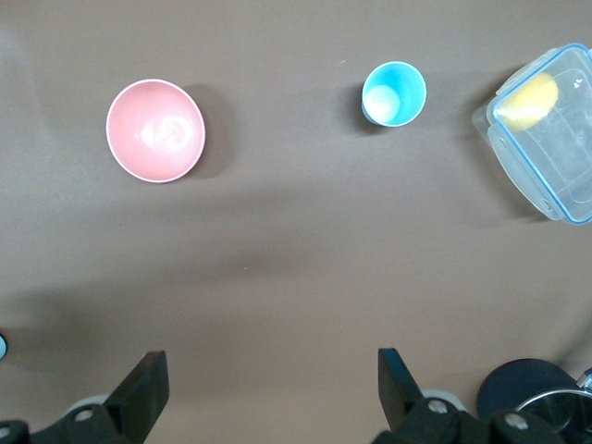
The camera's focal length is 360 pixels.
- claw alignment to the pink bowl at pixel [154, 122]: left by 7.5 inches and up by 6.4 inches
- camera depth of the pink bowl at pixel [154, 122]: 20.0 inches
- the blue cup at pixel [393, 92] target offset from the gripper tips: right by 5.8 inches, up by 8.0 inches and forward by 14.2 inches
